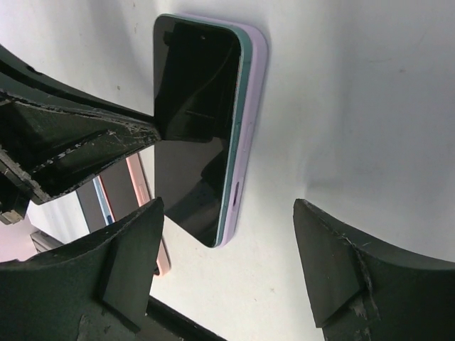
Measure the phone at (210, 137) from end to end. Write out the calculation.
Real span ≈ 14.4 cm
Endpoints: (210, 19), (210, 246)
Span in pixels = 246 − 19 = 227 px
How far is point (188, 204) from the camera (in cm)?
20.4
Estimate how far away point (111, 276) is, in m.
0.084
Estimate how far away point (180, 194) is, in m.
0.207
